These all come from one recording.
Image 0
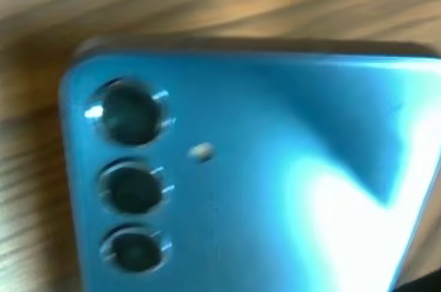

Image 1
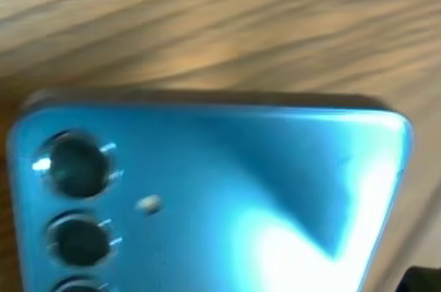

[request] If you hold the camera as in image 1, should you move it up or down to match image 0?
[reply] down
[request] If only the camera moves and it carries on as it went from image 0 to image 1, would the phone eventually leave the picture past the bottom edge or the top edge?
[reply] the bottom edge
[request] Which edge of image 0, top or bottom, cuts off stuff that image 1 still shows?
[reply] top
